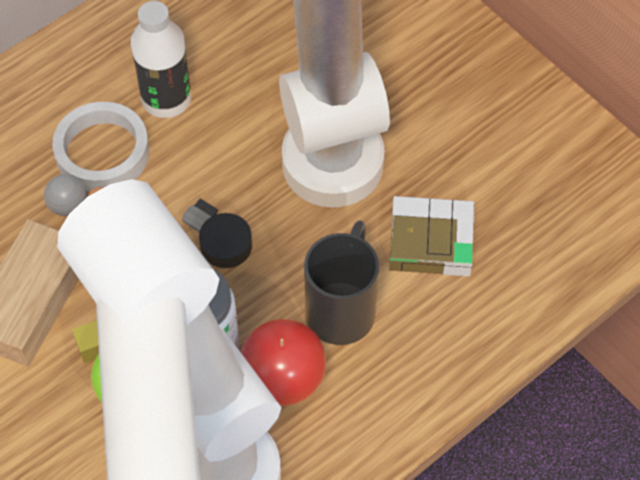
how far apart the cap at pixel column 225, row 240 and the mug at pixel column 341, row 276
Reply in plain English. Measured in 3D, the distance from the cap at pixel column 225, row 240 to the mug at pixel column 341, row 276 is 0.12 meters.
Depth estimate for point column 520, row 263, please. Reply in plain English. From the look of it, point column 520, row 263 is 1.46 meters from the camera.
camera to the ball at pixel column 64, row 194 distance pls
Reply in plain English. The scene depth at the ball at pixel column 64, row 194 is 1.45 meters.
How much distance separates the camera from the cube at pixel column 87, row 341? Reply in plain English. Along the camera's viewing axis, the cube at pixel column 87, row 341 is 1.39 meters out.
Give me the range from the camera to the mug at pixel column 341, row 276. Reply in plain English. The distance between the lens and the mug at pixel column 341, row 276 is 1.43 meters.
